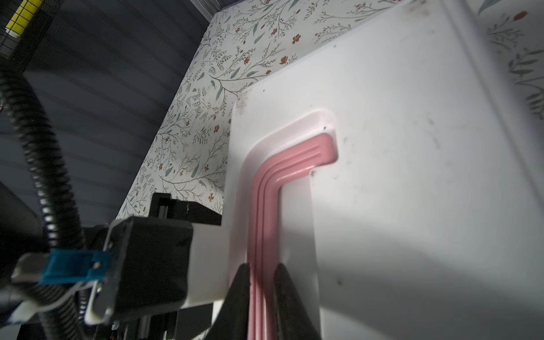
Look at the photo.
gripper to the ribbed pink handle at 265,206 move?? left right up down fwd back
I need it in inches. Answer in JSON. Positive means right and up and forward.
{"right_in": 0.1, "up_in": 0.8, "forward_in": 0.9}
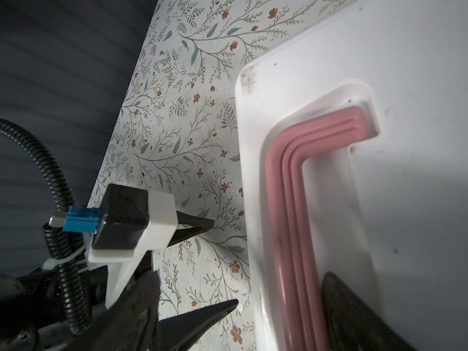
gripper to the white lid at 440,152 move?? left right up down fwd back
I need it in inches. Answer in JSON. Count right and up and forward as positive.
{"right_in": 3.2, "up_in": 2.3, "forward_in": 0.4}
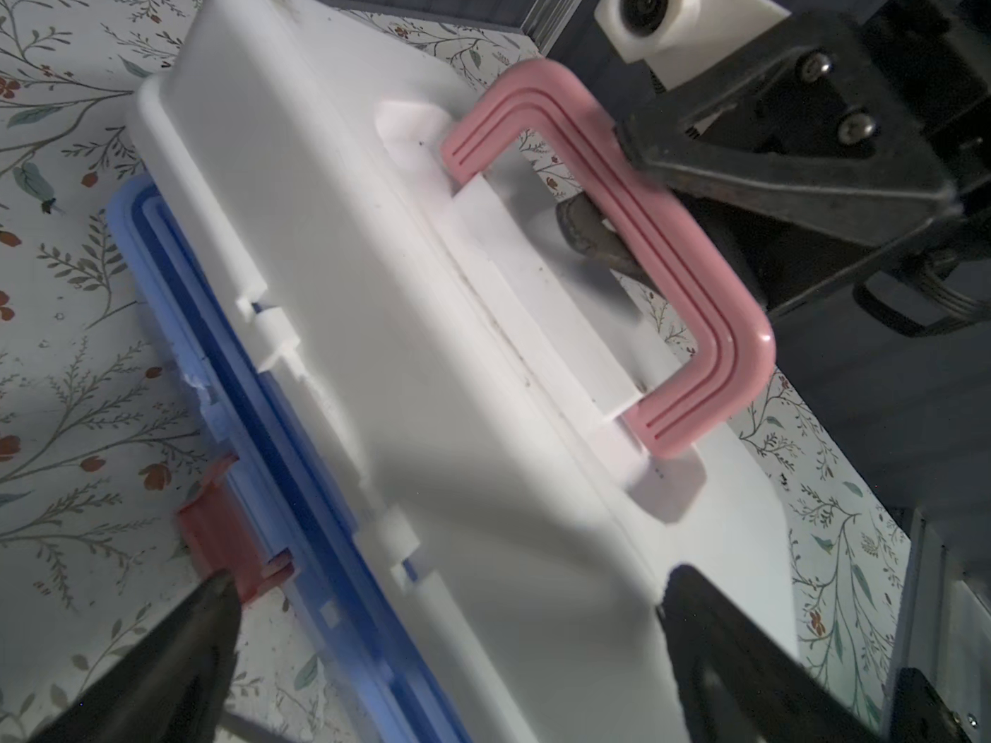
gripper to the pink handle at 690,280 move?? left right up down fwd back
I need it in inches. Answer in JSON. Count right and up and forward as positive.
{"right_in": 2.5, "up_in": 1.6, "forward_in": 2.2}
